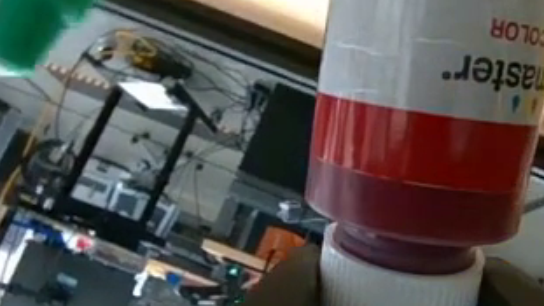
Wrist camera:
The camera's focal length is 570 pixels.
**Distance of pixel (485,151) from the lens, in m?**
0.07

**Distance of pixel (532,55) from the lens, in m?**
0.07

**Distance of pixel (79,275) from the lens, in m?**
2.92

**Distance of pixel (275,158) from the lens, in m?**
2.53

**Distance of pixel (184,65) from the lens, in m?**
2.85

